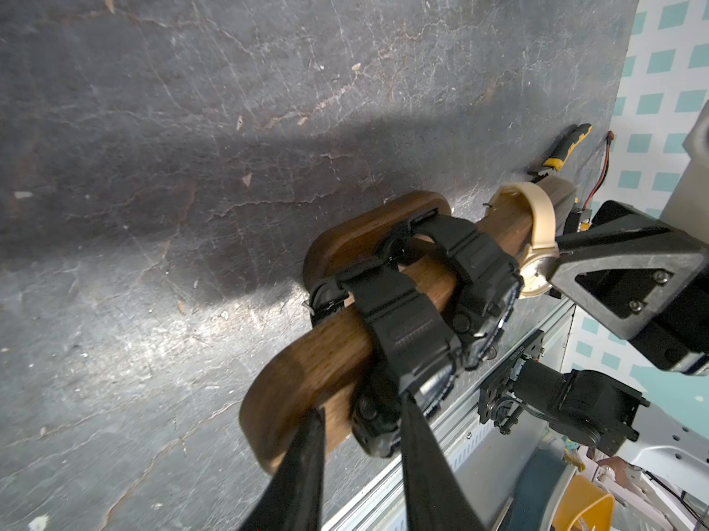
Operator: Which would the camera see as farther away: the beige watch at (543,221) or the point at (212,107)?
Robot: beige watch at (543,221)
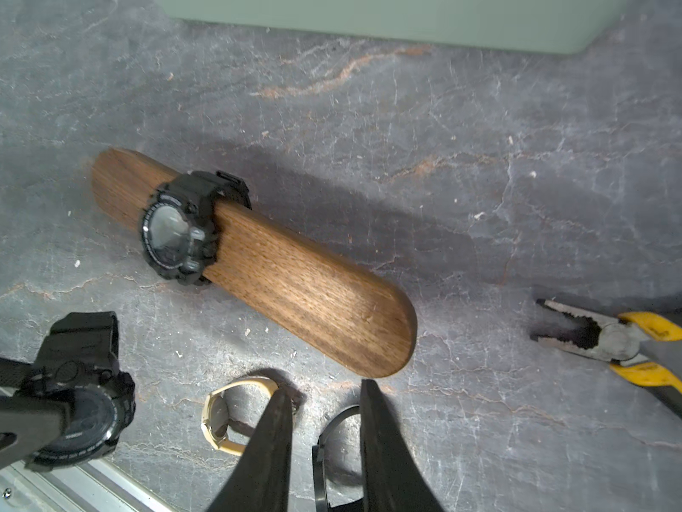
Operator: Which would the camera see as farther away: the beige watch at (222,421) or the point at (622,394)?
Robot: beige watch at (222,421)
